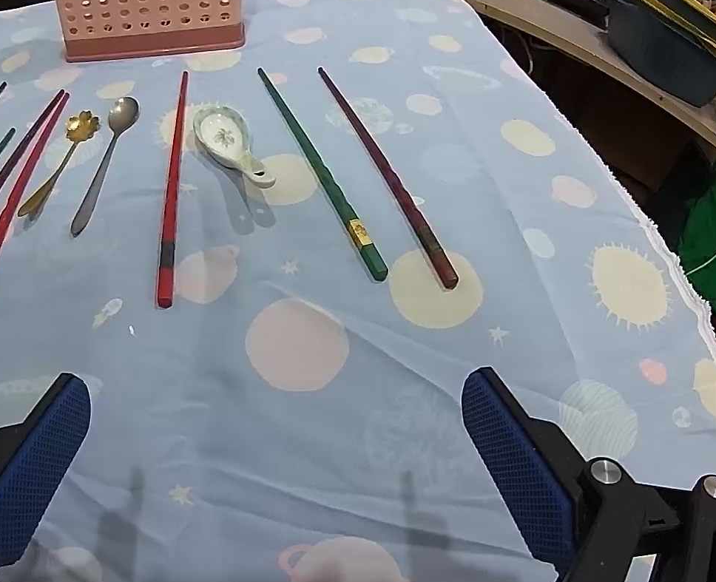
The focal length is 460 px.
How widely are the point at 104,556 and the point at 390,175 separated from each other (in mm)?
267

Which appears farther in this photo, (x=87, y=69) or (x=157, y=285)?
(x=87, y=69)

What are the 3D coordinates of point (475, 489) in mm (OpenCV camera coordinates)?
(53, 85, 181)

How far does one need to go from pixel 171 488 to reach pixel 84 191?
7.90 inches

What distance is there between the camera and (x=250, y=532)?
16.0 cm

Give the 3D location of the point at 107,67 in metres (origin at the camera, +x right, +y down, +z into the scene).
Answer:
(-0.229, -0.209, 0.345)

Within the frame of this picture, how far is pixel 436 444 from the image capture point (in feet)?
0.631

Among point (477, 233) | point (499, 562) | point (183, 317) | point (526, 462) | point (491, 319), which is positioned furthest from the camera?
point (477, 233)

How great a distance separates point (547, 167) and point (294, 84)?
217mm

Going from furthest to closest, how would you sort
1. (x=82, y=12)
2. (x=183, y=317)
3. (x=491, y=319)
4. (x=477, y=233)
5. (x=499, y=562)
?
(x=82, y=12) → (x=477, y=233) → (x=491, y=319) → (x=183, y=317) → (x=499, y=562)

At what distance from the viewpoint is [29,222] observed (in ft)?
0.761

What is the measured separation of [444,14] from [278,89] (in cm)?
26.2

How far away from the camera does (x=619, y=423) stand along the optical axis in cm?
20.3

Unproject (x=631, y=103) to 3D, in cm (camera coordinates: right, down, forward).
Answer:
(46.9, -29.0, 61.7)

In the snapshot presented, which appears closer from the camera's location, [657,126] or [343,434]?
[343,434]

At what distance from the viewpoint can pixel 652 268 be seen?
27.4 centimetres

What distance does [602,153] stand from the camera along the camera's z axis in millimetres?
714

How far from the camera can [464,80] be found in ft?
1.251

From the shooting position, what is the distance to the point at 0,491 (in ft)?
0.187

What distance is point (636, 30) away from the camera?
478mm

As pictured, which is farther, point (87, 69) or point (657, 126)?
point (657, 126)

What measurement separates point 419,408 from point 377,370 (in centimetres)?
2.7

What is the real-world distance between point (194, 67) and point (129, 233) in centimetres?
20.3
